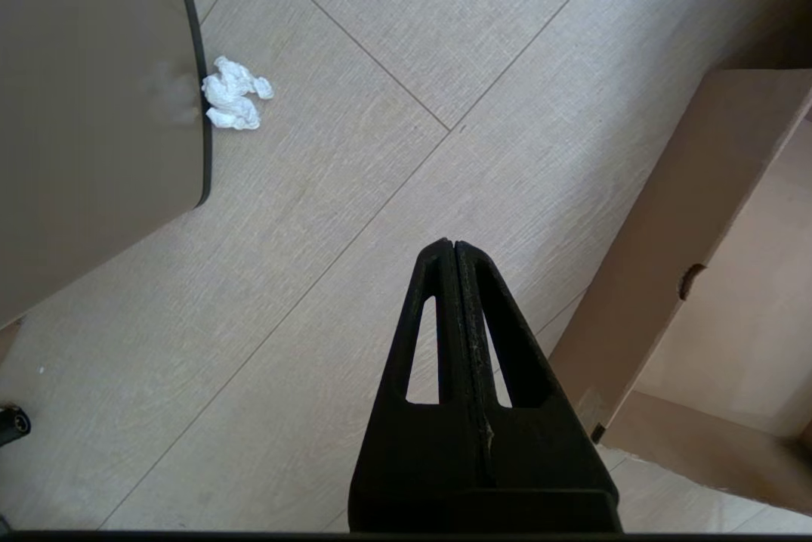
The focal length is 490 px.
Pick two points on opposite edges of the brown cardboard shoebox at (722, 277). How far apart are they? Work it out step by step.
Real size ~ 35.2 cm
Endpoints: (722, 71), (722, 488)
Apparent size = 488 - 71 = 417 px
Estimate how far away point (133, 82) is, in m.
0.300
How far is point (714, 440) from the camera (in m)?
0.495
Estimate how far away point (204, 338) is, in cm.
49.8
